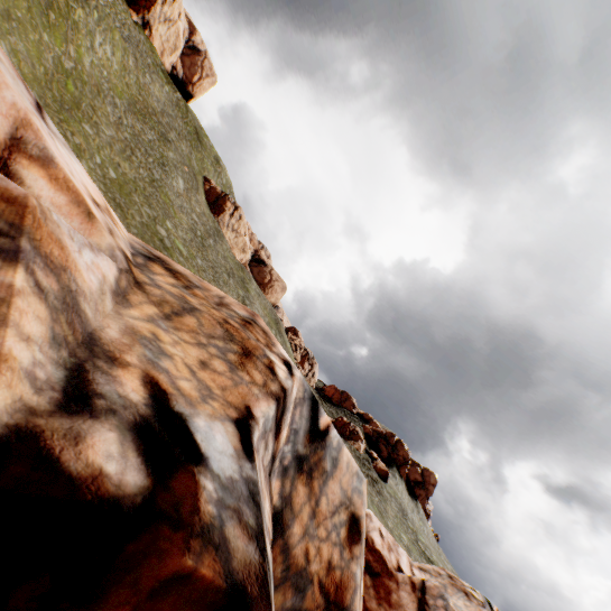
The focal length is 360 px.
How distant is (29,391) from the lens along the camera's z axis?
2236mm

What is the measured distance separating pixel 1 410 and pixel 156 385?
1.30 metres

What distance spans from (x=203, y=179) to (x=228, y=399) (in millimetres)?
68482

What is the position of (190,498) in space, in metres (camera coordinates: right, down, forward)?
(-0.88, 1.47, 2.66)

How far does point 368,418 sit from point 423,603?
59.2m

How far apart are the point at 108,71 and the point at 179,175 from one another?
13.0m

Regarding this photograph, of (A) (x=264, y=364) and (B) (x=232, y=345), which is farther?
(A) (x=264, y=364)

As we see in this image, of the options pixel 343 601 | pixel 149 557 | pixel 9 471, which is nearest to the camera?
pixel 9 471

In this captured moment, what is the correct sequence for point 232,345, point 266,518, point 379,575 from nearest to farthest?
point 266,518 < point 232,345 < point 379,575

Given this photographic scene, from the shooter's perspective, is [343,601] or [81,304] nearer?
[81,304]

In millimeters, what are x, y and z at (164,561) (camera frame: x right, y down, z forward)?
(-926, 1672, 2256)

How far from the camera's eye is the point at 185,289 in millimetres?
5379

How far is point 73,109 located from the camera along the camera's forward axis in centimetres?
2766

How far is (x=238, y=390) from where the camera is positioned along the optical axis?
4.21 meters

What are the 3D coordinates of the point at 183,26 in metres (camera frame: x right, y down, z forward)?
(-23.62, -53.51, 72.28)

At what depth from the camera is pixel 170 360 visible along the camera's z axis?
3706 millimetres

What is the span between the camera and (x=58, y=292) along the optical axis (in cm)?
277

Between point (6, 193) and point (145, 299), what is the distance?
183 centimetres

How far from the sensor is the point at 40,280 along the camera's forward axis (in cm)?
258

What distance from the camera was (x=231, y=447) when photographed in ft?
11.2

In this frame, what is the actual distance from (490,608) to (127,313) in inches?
793

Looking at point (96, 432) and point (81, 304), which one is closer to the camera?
point (96, 432)

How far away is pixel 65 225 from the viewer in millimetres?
3055
